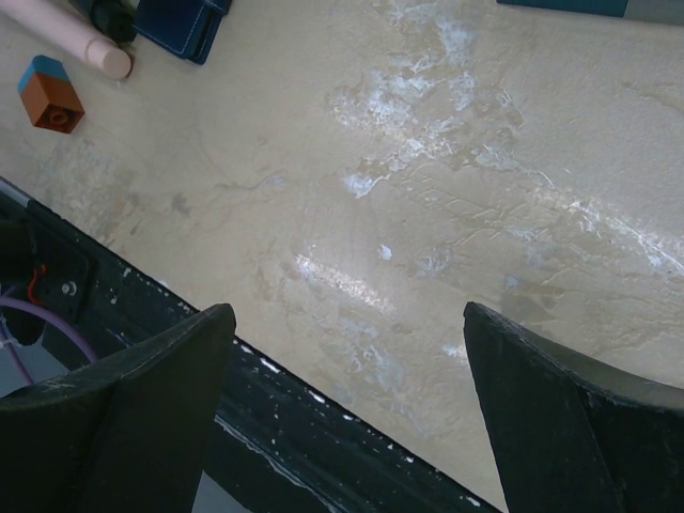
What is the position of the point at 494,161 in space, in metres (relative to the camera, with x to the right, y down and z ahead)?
(0.080, -0.056, 0.234)

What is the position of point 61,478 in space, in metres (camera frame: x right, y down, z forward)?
(-0.045, 0.033, 0.064)

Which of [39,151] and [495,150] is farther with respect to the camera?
[39,151]

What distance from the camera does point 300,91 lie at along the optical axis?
0.943 ft

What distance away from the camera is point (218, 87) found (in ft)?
1.047

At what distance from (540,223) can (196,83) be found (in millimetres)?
274

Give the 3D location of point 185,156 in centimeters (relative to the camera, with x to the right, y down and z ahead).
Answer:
(-13.3, -8.6, 33.7)

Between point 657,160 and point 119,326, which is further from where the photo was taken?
point 119,326

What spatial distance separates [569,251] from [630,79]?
3.49 inches

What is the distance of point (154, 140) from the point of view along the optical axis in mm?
352

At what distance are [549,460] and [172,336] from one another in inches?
3.65

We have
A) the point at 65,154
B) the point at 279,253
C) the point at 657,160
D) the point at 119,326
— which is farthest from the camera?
the point at 65,154

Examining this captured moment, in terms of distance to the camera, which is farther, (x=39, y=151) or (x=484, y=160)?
(x=39, y=151)

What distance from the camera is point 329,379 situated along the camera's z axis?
0.938 feet

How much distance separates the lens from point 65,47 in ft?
1.174

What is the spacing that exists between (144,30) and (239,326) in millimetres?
244

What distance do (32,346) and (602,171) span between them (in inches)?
20.78

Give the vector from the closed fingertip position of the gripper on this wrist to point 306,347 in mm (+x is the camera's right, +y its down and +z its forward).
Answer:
(-29, 41, 144)

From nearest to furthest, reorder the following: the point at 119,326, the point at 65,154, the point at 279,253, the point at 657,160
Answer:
the point at 657,160 → the point at 279,253 → the point at 119,326 → the point at 65,154

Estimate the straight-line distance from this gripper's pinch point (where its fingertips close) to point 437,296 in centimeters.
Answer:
11.5

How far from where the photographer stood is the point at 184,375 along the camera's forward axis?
0.106m

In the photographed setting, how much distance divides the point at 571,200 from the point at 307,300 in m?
0.173

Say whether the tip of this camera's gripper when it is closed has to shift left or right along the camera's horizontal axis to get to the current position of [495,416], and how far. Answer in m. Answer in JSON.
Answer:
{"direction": "right", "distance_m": 0.042}

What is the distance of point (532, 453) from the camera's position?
0.094 meters

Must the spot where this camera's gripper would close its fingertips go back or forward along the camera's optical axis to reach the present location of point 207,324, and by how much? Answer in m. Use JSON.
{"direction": "back", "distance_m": 0.027}

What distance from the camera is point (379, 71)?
262 millimetres

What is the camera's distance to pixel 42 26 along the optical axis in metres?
0.365
